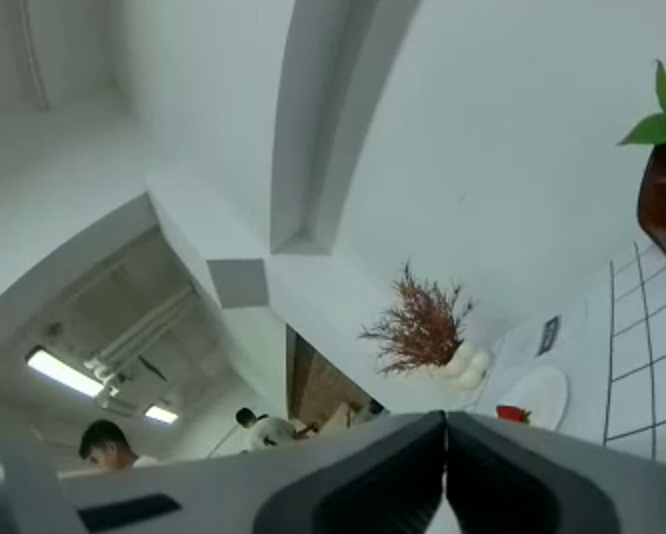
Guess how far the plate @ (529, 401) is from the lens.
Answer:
roughly 31.9 cm
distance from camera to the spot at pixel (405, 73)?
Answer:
roughly 54.5 cm
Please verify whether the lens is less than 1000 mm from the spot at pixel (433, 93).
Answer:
yes
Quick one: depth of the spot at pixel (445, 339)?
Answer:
roughly 54.4 cm
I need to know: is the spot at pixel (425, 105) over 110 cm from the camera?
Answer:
no
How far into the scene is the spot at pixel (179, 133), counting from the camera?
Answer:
roughly 117.2 cm
